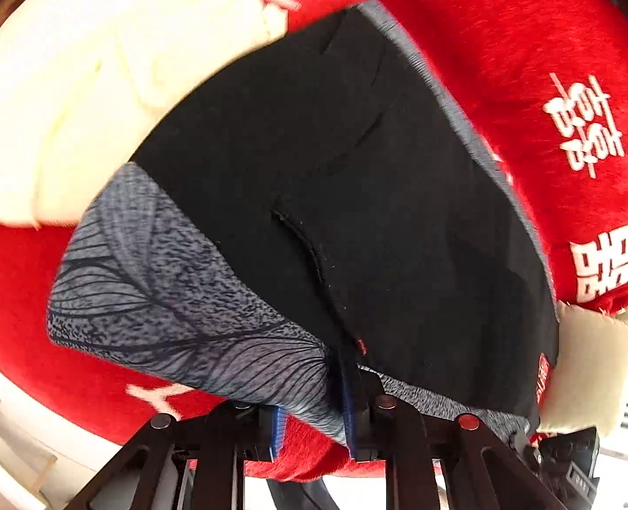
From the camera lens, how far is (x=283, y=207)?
0.407ft

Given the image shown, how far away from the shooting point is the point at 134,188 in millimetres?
89

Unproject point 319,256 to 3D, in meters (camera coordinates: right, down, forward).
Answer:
(0.002, 0.001, 0.129)

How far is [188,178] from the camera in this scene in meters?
0.10

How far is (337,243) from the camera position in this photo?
0.14 m

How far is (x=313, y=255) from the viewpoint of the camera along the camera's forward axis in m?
0.13

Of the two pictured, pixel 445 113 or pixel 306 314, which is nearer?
pixel 306 314

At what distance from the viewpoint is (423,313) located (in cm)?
16.2

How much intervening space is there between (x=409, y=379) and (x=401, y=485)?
116mm

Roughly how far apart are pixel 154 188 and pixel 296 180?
6.7 centimetres

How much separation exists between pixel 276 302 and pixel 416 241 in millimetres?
108

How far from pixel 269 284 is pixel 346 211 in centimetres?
6.0

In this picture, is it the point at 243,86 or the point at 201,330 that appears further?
the point at 243,86

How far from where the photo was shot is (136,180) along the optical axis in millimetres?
90

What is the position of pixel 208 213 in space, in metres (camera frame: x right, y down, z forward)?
(-0.043, -0.018, 0.104)

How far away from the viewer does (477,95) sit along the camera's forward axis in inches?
11.03

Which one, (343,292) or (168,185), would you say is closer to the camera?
(168,185)

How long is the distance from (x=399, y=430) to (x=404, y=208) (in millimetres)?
143

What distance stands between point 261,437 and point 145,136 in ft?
0.44

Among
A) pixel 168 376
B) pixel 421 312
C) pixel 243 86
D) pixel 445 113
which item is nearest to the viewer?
pixel 168 376

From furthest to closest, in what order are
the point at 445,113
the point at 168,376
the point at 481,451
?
the point at 445,113 → the point at 168,376 → the point at 481,451

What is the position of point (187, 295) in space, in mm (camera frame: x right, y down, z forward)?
(-45, 14, 89)

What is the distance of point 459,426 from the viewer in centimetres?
6.0
